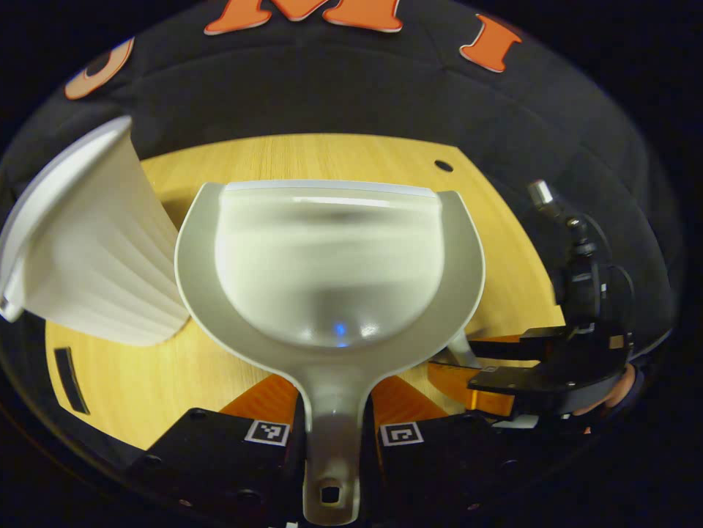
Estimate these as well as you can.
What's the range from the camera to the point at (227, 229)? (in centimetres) approx. 15.8 cm
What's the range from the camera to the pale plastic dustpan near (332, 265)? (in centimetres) approx. 16.4 cm
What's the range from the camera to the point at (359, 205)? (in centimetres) approx. 16.8 cm
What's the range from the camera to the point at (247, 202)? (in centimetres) approx. 15.7 cm
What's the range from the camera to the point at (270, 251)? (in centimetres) approx. 16.1 cm
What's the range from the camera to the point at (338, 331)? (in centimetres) approx. 14.9 cm
